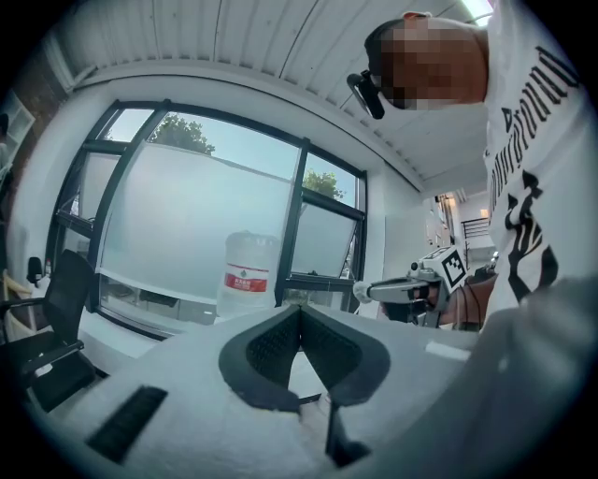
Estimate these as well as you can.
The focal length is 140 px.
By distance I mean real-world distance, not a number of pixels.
[request] How far is pixel (275, 143) to pixel (238, 119)?
[reply] 0.50 m
[request] Say which is more distant from the camera: pixel (401, 317) or pixel (370, 244).
[reply] pixel (370, 244)
[request] How far apart, point to point, are pixel (371, 306) and pixel (253, 211)?
[reply] 1.44 m
